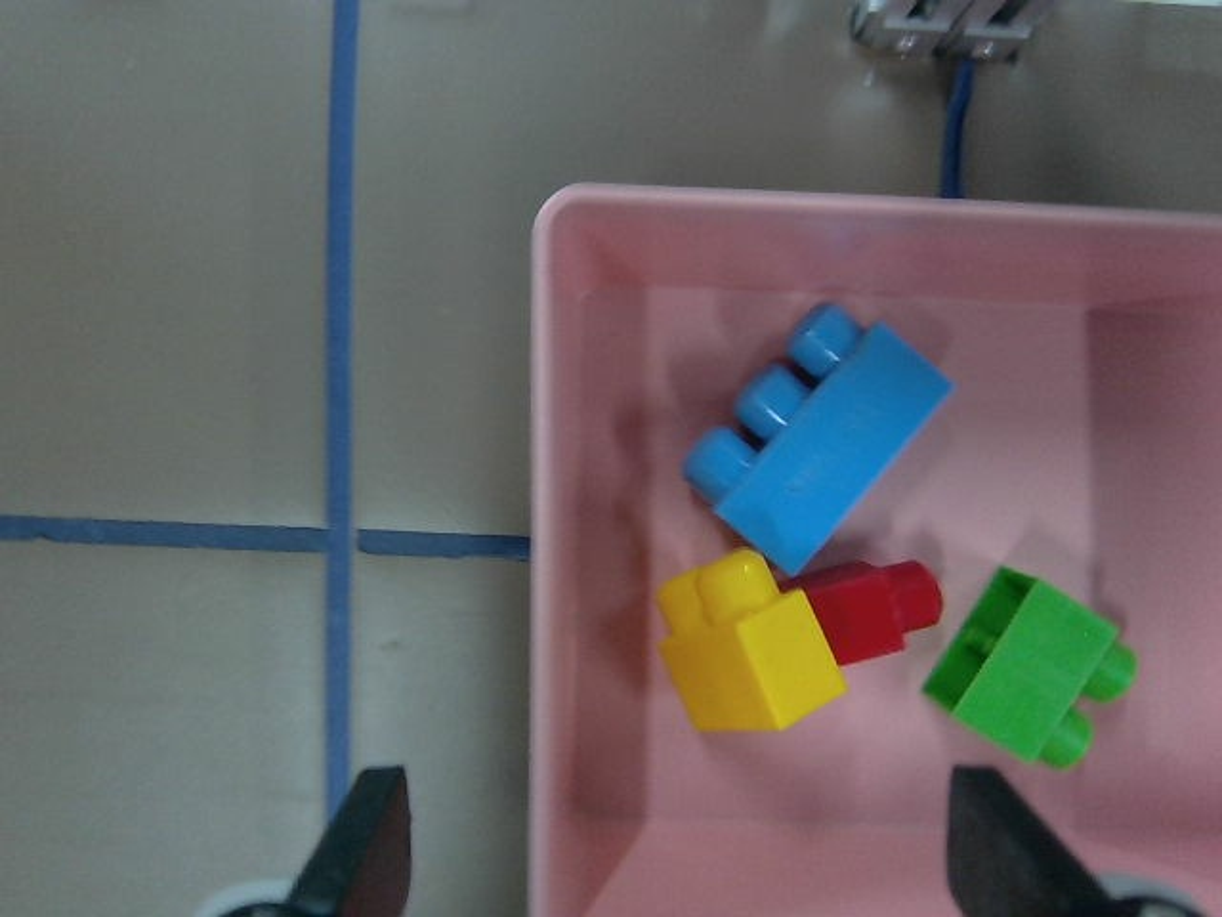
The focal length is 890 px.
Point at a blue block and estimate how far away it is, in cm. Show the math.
Position in the image: (833, 434)
Edge pixels: (733, 526), (894, 337)
Size in pixels = sqrt((894 - 733)^2 + (526 - 337)^2) = 248 px
True size ≈ 9.2 cm
Distance = focal length * true size / size in pixels = 890 * 9.2 / 248 = 33.0 cm
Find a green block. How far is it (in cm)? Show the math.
Position in the image: (1033, 650)
Edge pixels: (991, 740), (1078, 605)
Size in pixels = sqrt((1078 - 991)^2 + (740 - 605)^2) = 161 px
True size ≈ 6.0 cm
Distance = focal length * true size / size in pixels = 890 * 6.0 / 161 = 33.2 cm
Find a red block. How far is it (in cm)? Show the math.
Position in the image: (867, 606)
Edge pixels: (854, 562), (877, 656)
Size in pixels = sqrt((877 - 854)^2 + (656 - 562)^2) = 97 px
True size ≈ 3.7 cm
Distance = focal length * true size / size in pixels = 890 * 3.7 / 97 = 33.9 cm
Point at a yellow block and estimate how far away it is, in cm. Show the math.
Position in the image: (749, 660)
Edge pixels: (705, 566), (781, 729)
Size in pixels = sqrt((781 - 705)^2 + (729 - 566)^2) = 180 px
True size ≈ 6.0 cm
Distance = focal length * true size / size in pixels = 890 * 6.0 / 180 = 29.7 cm
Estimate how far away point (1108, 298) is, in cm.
34.9
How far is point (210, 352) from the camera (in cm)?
35.7
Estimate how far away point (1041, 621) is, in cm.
33.0
